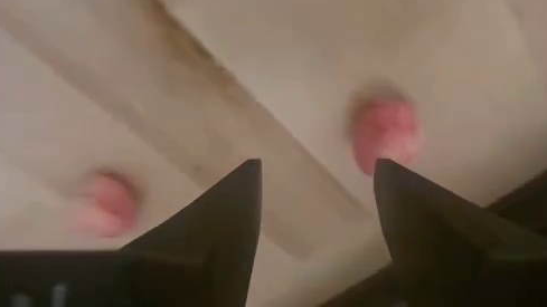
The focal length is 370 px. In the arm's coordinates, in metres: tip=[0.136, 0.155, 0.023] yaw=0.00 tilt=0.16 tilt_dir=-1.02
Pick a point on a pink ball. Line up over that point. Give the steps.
Pink ball: pixel (387, 138)
Going straight down, the gripper lands at: (304, 95)
Gap right in the image ~ 0.035 m
Gap up in the image ~ -0.018 m
Image right, in the arm's axes = (cos(yaw), sin(yaw)) = (cos(0.00), sin(0.00)) = (1.000, 0.000)
Image up, in the arm's axes = (-sin(yaw), cos(yaw)) = (0.000, 1.000)
Move = gap right * image right + gap up * image up = 0.035 * (1.000, 0.000) + (-0.018) * (0.000, 1.000) = (0.035, -0.018) m
Goal = tip + move = (0.136, 0.155) + (0.035, -0.018) = (0.171, 0.137) m
Distance to move = sqrt(0.035**2 + (-0.018)**2) = 0.039 m
Lined up to begin with (within 0.02 m)? 0.039 >= 0.02, so no
